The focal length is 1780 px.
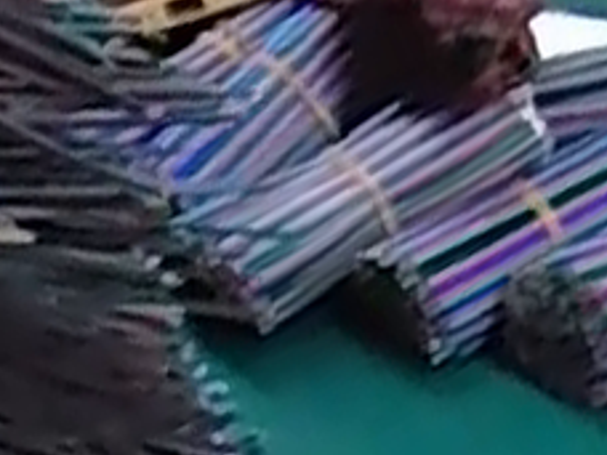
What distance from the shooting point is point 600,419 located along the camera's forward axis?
0.49 metres

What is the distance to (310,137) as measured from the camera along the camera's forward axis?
54.0 centimetres

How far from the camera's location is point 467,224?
1.697 feet

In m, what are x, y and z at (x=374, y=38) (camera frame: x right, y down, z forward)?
(0.021, -0.057, 0.541)

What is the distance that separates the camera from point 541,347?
496mm

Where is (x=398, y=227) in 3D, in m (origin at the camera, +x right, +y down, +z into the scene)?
(0.027, 0.000, 0.510)

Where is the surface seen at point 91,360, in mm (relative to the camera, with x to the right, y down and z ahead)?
(-52, 33, 437)

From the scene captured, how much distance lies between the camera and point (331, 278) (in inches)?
20.05

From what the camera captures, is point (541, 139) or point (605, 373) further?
point (541, 139)

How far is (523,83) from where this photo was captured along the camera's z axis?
0.53 m

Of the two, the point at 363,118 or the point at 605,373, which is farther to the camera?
the point at 363,118

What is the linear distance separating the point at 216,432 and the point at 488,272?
9.3 centimetres

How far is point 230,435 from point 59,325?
7.1 centimetres

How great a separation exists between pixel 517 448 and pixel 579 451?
0.63 inches

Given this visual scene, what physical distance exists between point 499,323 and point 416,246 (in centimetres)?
3.2

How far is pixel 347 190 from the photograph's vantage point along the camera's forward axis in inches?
20.27

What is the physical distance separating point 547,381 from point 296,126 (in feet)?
0.36

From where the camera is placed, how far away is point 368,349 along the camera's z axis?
0.51m

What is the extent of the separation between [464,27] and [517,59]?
0.067ft

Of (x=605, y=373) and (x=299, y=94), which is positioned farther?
(x=299, y=94)

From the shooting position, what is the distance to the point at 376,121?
527 millimetres
